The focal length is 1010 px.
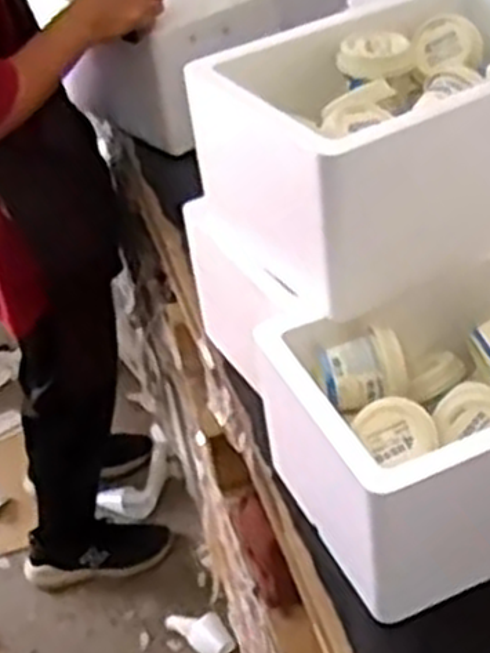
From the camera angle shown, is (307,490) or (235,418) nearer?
(307,490)

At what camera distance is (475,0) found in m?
0.98

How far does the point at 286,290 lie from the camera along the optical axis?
880 millimetres

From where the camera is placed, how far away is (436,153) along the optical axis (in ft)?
2.73

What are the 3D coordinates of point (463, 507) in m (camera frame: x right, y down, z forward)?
(0.180, 0.150, 0.815)

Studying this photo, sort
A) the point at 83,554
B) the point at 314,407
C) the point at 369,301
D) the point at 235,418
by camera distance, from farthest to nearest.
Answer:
the point at 83,554, the point at 235,418, the point at 369,301, the point at 314,407

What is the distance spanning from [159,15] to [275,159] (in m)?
0.59

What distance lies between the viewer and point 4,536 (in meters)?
1.96

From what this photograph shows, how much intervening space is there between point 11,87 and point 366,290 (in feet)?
1.88

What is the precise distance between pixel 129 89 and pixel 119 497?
858 millimetres

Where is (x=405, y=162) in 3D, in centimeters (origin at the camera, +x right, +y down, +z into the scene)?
(13.0, -13.3, 81.5)

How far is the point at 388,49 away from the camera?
0.91 m

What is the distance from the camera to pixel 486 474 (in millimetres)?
827

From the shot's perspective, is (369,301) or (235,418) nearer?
(369,301)

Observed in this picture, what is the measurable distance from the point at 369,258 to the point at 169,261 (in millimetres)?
493

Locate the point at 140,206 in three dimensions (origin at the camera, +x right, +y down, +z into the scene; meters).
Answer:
(-0.138, -0.159, 1.382)

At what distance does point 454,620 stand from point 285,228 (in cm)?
34.8

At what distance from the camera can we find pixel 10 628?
1.79 metres

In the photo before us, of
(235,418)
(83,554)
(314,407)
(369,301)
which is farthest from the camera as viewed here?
(83,554)

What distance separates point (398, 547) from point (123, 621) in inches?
43.02

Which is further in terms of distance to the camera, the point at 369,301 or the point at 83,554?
the point at 83,554

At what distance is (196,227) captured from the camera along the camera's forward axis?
3.239 feet

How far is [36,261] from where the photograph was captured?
4.889 feet
